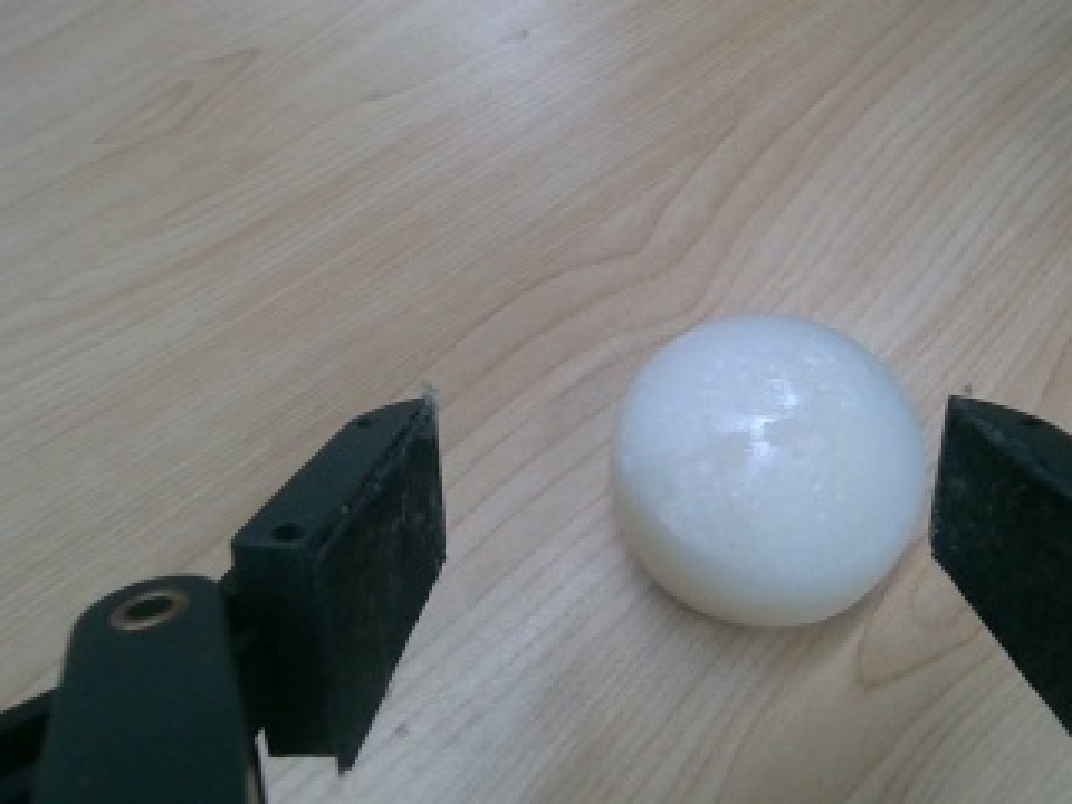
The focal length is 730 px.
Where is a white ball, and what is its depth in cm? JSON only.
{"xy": [768, 447], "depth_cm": 14.4}
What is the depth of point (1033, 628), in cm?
8.1
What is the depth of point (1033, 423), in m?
0.091
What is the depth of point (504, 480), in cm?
18.3
